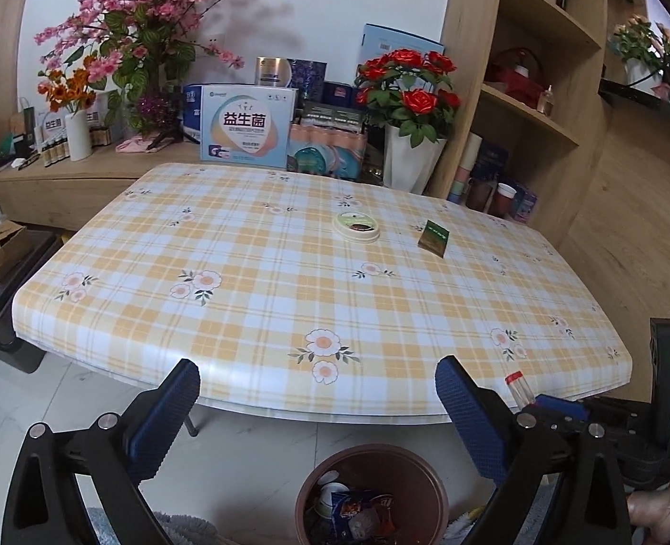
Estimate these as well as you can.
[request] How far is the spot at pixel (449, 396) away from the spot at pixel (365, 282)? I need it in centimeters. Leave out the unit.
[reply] 32.4
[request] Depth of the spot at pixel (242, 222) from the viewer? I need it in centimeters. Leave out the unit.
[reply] 48.6
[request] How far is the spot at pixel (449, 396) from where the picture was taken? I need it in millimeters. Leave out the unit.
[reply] 98
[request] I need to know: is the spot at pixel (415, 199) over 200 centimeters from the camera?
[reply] no
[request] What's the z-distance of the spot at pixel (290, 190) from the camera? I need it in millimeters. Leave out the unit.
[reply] 621
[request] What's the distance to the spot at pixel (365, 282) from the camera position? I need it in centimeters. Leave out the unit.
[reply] 42.0
